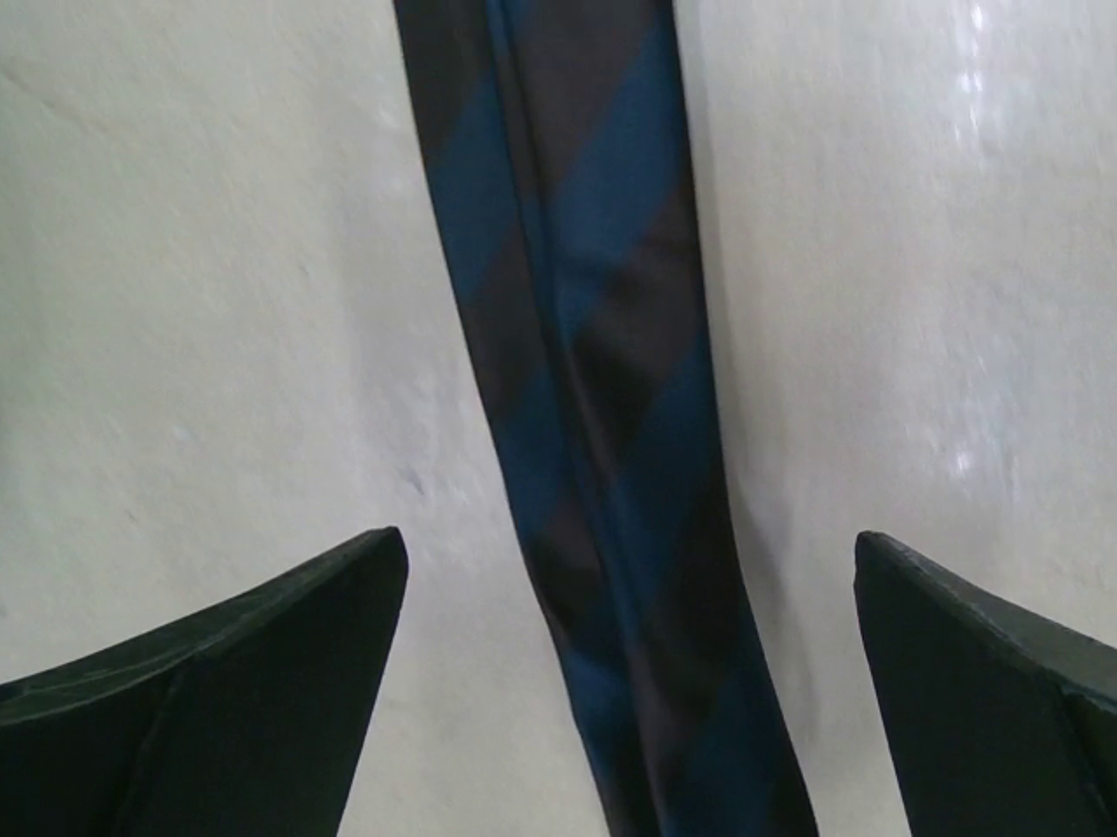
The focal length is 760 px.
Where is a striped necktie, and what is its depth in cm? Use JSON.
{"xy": [543, 77], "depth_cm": 15.2}
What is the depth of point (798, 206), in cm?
16.4
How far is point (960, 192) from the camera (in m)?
0.162
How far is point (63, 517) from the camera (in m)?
0.196
